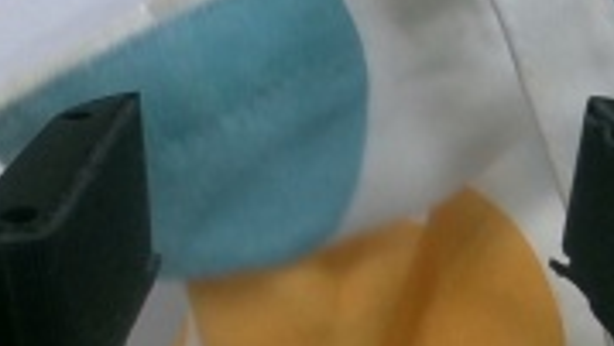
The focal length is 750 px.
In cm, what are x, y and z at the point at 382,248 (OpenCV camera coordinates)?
(1.8, 1.8, 18.0)

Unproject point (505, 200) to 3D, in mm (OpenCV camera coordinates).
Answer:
(57, 8, 211)

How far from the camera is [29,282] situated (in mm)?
78

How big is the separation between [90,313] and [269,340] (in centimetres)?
8.2

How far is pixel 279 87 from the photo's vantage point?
161 mm

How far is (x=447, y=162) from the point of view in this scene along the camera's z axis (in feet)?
0.61

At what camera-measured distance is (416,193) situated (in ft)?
0.60

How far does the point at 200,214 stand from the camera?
0.16 meters

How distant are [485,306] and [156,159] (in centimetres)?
10.2

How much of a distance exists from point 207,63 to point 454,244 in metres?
0.09

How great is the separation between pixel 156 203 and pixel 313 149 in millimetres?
36

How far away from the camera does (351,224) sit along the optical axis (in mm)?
173

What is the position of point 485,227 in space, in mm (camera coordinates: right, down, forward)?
(50, 16, 209)

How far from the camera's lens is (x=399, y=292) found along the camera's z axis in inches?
7.32

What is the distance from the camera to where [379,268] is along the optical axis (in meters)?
0.18

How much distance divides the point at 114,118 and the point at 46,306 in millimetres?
33

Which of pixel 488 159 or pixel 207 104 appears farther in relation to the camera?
pixel 488 159

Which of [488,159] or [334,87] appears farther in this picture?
[488,159]

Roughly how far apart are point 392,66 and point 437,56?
12mm

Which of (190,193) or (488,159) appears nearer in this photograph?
(190,193)

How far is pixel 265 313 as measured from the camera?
16.6 cm
